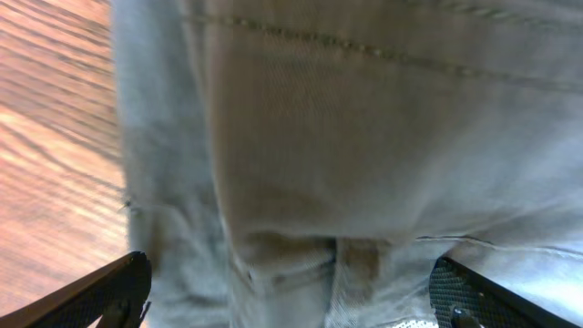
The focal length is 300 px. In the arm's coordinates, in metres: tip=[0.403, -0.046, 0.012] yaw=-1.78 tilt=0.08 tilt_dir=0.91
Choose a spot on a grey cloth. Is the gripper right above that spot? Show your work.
Grey cloth: pixel (383, 110)
Going straight down, the gripper lands at: (293, 241)
Offset right in the image ≈ 0.026 m
Offset up in the image ≈ 0.049 m
Image right, in the arm's axes = (cos(yaw), sin(yaw)) = (cos(-1.78), sin(-1.78)) = (-0.208, -0.978)
Image up, in the arm's axes = (-sin(yaw), cos(yaw)) = (0.978, -0.208)
Move = offset right × image right + offset up × image up = 0.026 × (-0.208, -0.978) + 0.049 × (0.978, -0.208) = (0.043, -0.036) m
New position = tip + move = (0.403, -0.046) + (0.043, -0.036) = (0.446, -0.082) m
Length of the move = √(0.043² + (-0.036)²) = 0.056 m
Lined up (within 0.02 m)? 0.056 ≥ 0.02, so no
